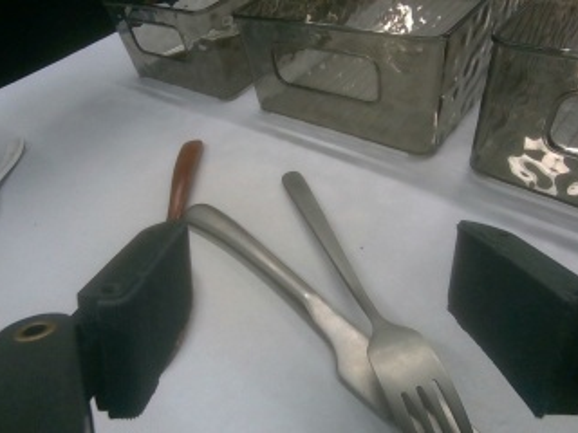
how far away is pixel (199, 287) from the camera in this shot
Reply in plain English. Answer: Roughly 8.3 inches from the viewpoint.
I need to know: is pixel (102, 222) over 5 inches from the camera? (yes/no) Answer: Yes
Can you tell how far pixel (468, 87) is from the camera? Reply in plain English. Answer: It's 9.8 inches away.
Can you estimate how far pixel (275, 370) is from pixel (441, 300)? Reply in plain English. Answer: Around 3.2 inches.
